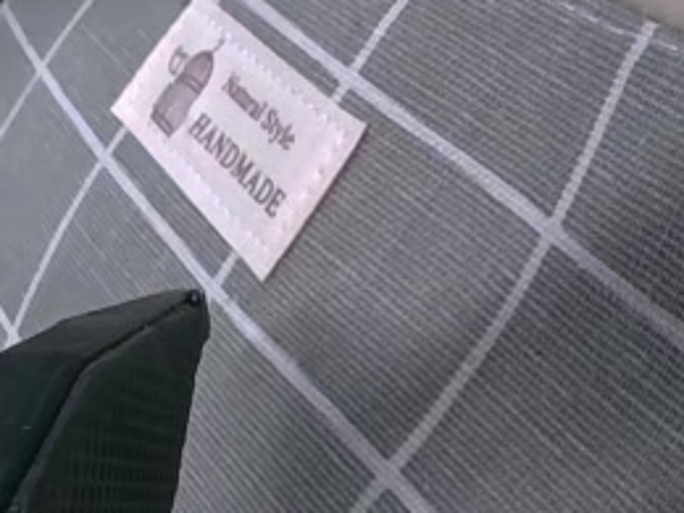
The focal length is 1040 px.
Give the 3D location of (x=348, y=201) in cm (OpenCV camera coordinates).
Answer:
(0.1, -0.7, 13.1)

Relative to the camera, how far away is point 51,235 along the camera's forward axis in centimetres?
18.1

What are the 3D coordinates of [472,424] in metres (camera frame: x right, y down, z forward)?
(0.014, 0.018, 0.108)

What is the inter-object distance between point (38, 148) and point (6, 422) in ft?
0.427

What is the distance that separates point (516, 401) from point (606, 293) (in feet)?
0.047

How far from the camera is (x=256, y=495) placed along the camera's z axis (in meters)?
0.128

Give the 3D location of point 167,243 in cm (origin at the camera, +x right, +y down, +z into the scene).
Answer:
(-2.5, -0.2, 15.6)

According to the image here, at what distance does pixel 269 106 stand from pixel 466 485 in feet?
0.213

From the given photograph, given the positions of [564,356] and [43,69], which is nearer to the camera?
[564,356]

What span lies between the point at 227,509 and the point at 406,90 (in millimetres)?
56

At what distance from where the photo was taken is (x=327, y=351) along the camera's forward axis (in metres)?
0.125

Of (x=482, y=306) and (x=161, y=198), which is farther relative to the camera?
(x=161, y=198)

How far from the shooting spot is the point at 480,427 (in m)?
0.107

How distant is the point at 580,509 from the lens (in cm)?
9.6

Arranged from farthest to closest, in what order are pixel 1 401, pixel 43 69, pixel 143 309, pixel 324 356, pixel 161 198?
1. pixel 43 69
2. pixel 161 198
3. pixel 324 356
4. pixel 143 309
5. pixel 1 401

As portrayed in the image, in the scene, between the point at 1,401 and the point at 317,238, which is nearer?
the point at 1,401

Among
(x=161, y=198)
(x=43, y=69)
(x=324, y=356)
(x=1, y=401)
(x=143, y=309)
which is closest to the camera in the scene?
(x=1, y=401)

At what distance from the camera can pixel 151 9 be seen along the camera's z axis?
18.2 centimetres

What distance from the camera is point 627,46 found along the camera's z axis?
0.351ft

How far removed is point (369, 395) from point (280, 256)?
2.6 cm

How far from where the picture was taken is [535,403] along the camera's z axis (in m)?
0.103

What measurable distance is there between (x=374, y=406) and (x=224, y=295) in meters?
0.033

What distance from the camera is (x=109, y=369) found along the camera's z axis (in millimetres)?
81
